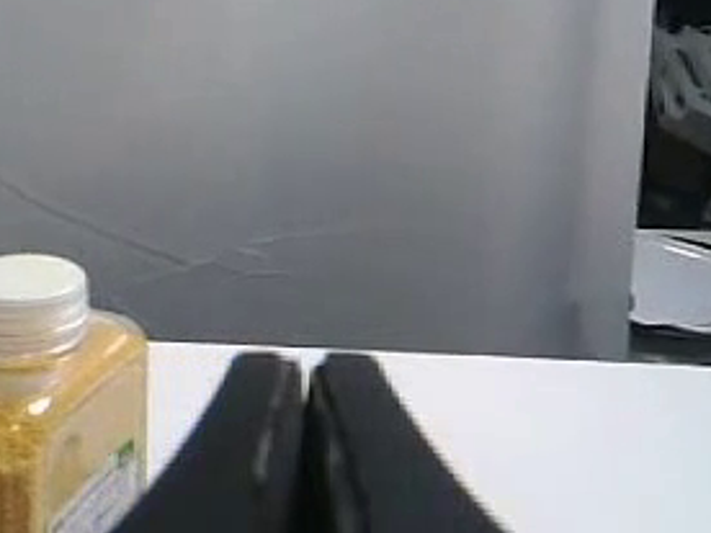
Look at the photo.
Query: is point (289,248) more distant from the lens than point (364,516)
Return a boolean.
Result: True
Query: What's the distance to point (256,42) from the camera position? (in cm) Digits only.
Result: 95.5
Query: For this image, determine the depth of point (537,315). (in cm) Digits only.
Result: 106.3
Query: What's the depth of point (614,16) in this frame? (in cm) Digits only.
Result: 95.6
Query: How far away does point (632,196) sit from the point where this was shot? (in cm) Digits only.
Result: 102.1
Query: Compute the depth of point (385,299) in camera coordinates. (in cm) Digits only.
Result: 104.9
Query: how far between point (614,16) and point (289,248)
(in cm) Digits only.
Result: 31.1
